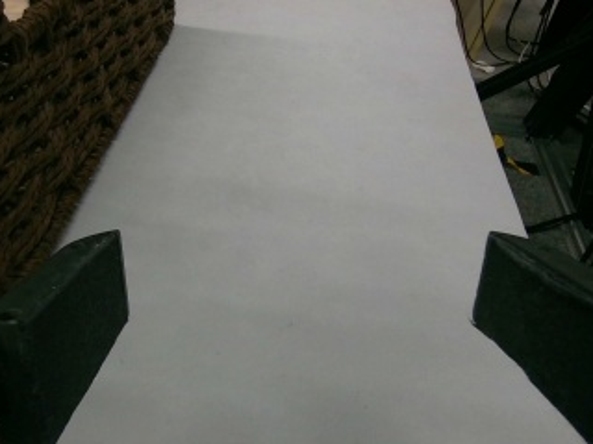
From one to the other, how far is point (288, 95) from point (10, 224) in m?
0.184

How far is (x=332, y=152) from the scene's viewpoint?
240mm

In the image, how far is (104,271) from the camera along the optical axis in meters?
0.080

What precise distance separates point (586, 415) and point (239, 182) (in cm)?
17.4

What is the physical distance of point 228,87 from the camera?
268 millimetres

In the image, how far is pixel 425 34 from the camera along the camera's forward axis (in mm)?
344

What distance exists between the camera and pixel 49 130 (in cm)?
16.3

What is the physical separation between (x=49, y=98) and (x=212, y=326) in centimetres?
11.8

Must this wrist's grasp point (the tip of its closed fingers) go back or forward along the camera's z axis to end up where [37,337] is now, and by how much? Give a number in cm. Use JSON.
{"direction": "back", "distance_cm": 5.4}

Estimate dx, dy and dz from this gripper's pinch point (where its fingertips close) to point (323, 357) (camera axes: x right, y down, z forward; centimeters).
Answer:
(1.1, 4.7, 5.1)

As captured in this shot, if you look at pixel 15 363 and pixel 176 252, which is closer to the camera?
pixel 15 363

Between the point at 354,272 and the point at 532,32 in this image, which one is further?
the point at 532,32

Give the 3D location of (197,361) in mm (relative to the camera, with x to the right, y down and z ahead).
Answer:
(-39, 55, 155)

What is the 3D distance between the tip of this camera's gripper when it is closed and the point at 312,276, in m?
0.076

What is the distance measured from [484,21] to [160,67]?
1.486 metres

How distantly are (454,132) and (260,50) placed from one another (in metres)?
0.151

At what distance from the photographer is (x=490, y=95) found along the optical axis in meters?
1.120

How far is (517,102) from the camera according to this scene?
1.501 meters

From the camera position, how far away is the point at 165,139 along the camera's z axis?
0.757ft

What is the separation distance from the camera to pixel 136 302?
16.7 centimetres

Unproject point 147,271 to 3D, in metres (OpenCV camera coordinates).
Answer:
(-0.068, 0.022, 0.177)

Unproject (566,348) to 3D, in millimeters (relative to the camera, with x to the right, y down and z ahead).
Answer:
(47, 22, 74)

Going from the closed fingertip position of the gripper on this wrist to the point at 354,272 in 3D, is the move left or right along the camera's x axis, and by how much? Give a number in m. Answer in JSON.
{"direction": "right", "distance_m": 0.027}

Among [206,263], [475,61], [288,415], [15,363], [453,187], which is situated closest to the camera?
[15,363]

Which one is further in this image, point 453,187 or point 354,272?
point 453,187

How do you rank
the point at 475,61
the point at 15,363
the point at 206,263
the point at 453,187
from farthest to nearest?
the point at 475,61, the point at 453,187, the point at 206,263, the point at 15,363

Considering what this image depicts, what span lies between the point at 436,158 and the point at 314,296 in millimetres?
124
